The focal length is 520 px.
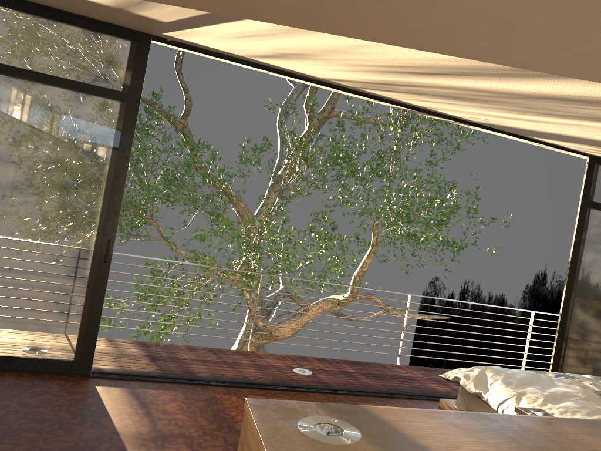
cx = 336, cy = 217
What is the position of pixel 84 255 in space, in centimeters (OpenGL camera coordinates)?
(-178, -26, -366)

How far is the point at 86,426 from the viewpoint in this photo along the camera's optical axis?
9.77 feet

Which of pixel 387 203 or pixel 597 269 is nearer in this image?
pixel 597 269

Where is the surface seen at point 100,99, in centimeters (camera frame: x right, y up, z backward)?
(-166, 83, -364)

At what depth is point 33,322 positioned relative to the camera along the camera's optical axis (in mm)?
3580

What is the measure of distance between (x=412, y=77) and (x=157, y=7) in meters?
1.36

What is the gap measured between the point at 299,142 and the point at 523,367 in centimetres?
448

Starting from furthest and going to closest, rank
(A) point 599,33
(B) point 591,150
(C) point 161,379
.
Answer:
(B) point 591,150
(C) point 161,379
(A) point 599,33

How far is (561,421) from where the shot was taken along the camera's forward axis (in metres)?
1.48

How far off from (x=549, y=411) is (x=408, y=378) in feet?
7.41

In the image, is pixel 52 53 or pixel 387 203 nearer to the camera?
pixel 52 53

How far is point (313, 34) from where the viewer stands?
2301 millimetres

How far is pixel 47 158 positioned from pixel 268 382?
93.3 inches

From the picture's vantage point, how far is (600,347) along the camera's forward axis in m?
5.17

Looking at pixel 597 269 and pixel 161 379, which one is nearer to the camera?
pixel 161 379

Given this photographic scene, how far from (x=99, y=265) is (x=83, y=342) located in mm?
552

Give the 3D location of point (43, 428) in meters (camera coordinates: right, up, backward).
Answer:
(-1.62, -1.16, -2.86)

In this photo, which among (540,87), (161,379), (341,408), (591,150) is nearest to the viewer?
(341,408)

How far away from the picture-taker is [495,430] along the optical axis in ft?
4.30

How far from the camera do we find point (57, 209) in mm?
3593

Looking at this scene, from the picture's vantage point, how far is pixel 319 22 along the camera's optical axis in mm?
2124

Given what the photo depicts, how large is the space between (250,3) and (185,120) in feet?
32.6

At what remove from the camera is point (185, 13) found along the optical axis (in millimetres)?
2534
